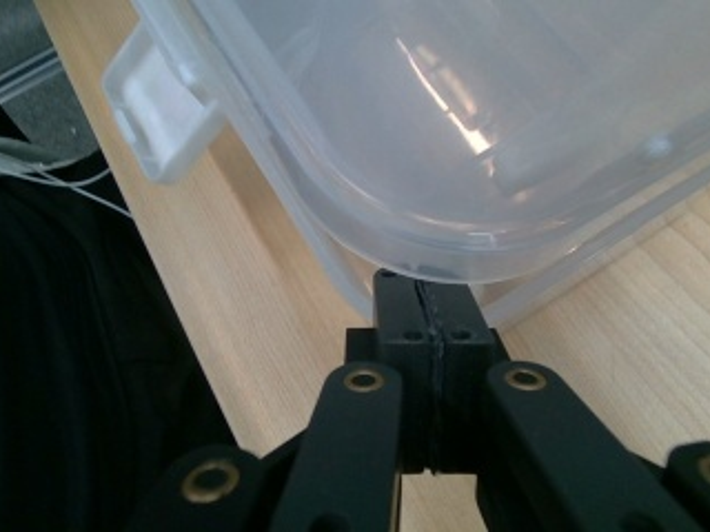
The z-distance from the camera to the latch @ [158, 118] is 8 inches.
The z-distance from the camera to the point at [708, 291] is 8 inches.
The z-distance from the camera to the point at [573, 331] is 9 inches.
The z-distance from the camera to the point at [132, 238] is 13 inches.
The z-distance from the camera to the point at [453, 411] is 3 inches.
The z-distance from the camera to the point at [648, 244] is 9 inches.
